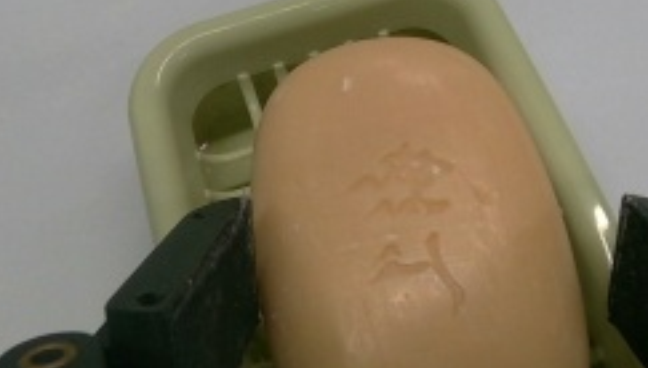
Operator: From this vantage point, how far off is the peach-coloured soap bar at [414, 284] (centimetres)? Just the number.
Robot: 7.6
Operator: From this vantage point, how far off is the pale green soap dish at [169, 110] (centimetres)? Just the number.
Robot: 13.0
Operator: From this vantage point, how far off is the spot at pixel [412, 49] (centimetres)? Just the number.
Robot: 9.6
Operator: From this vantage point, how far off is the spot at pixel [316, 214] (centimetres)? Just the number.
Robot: 8.4
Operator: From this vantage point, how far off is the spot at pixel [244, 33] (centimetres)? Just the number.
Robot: 13.3
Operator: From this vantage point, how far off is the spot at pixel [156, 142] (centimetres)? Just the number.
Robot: 12.5
